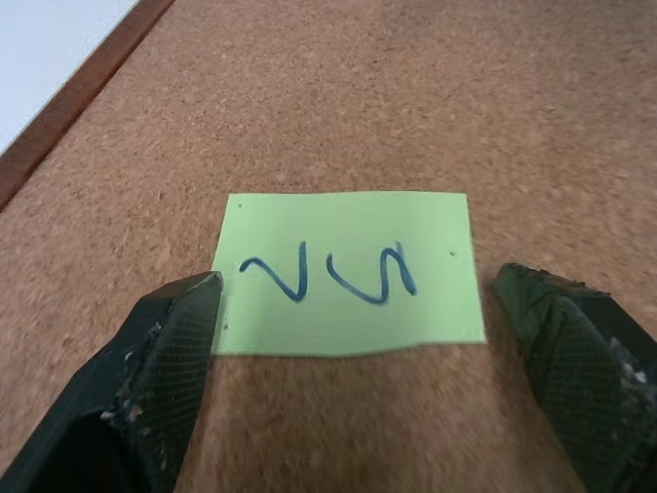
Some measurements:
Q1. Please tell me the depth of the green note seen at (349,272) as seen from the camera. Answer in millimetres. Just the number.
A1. 115

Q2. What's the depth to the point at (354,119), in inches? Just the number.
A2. 5.8

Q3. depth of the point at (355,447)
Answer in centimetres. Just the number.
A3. 9.2

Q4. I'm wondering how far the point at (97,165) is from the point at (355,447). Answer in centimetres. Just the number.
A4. 13.3

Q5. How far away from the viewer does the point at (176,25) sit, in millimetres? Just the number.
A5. 196

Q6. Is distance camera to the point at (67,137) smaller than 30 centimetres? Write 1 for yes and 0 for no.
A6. 1

